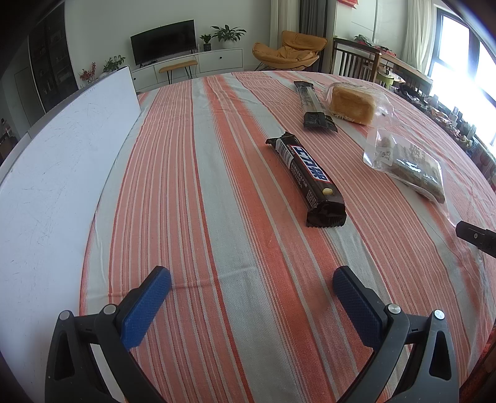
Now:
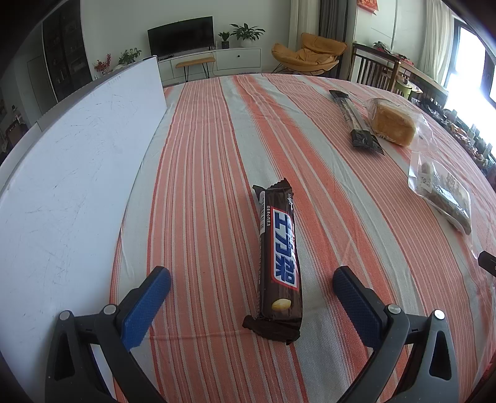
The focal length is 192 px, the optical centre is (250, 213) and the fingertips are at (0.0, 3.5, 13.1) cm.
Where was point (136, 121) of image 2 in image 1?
[110, 125]
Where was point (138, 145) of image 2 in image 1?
[112, 145]
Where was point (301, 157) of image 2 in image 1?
[249, 141]
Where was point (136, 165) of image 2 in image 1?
[110, 161]
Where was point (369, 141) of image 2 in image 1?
[322, 120]
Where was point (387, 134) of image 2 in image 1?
[345, 114]
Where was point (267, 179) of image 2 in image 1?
[214, 162]
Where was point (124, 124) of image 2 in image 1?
[98, 127]
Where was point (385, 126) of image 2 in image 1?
[342, 106]
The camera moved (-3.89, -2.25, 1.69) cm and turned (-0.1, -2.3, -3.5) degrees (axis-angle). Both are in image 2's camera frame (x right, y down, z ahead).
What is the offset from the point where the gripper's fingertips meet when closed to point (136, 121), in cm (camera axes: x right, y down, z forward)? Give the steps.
Same point in image 1: (110, 125)
Lens distortion: too large to triangulate
Estimated depth: about 16.1 cm
Right of the camera: about -12.1 cm
Down from the camera: about -9.8 cm
Offset = (right, down, depth) - fingertips = (-12.1, -9.8, 16.1) - (0.0, 3.5, 13.1) = (-12.1, -13.3, 3.0) cm
Between the fingers? no
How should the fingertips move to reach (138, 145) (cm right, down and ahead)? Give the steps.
Same point in image 1: (112, 145)
Lens distortion: too large to triangulate
Estimated depth: about 16.8 cm
Right of the camera: about -11.9 cm
Down from the camera: about -7.1 cm
Offset = (right, down, depth) - fingertips = (-11.9, -7.1, 16.8) - (0.0, 3.5, 13.1) = (-11.9, -10.6, 3.7) cm
Between the fingers? no
